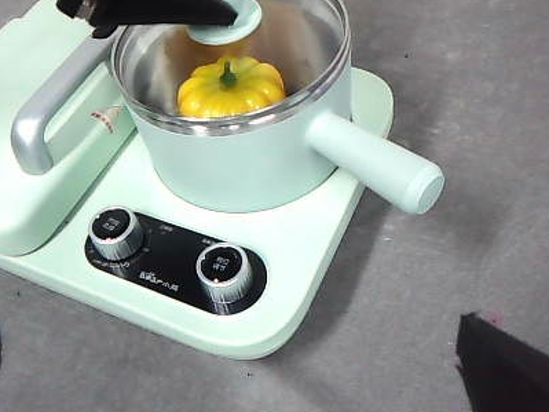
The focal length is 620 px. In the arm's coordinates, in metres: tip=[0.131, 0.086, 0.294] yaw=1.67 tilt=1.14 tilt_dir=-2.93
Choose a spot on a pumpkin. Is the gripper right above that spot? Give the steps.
Pumpkin: at (231, 88)
Going straight down, the gripper lands: below the image
Error right in the image ~ -0.036 m
Error up in the image ~ 0.286 m
Image right, in the arm's axes = (cos(yaw), sin(yaw)) = (cos(1.67), sin(1.67)) = (-0.099, 0.995)
Image up, in the arm's axes = (-sin(yaw), cos(yaw)) = (-0.995, -0.099)
Move = error right * image right + error up * image up = -0.036 * (-0.099, 0.995) + 0.286 * (-0.995, -0.099) = (-0.281, -0.064) m
New position = tip + move = (0.131, 0.086) + (-0.281, -0.064) = (-0.150, 0.022) m
Distance to move = sqrt((-0.281)**2 + (-0.064)**2) = 0.288 m
Lined up (within 0.02 m)? 0.288 >= 0.02, so no
